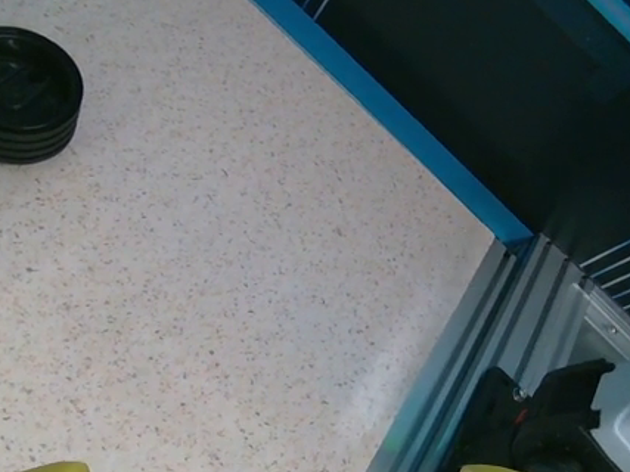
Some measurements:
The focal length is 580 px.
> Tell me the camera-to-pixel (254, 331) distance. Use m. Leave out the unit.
0.452
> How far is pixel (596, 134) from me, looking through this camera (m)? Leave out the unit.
0.612
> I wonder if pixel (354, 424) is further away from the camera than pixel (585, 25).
no
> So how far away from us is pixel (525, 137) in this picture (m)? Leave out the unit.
0.651
